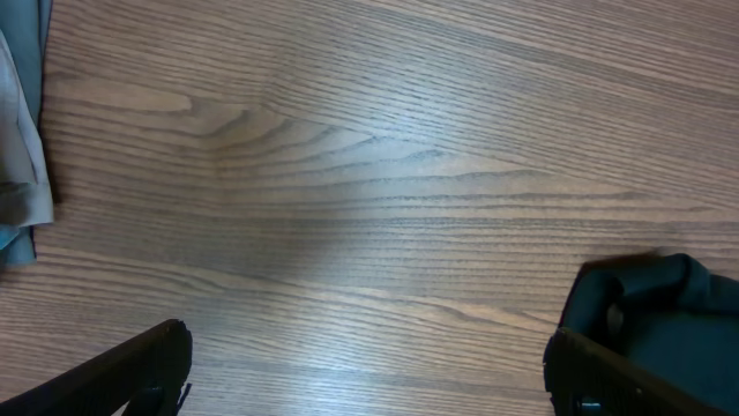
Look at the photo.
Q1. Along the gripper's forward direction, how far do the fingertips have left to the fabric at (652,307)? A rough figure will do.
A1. ~0.16 metres

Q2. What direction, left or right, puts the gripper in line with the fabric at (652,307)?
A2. right

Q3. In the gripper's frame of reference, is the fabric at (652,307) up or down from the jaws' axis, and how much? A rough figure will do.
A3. down 0.13 metres

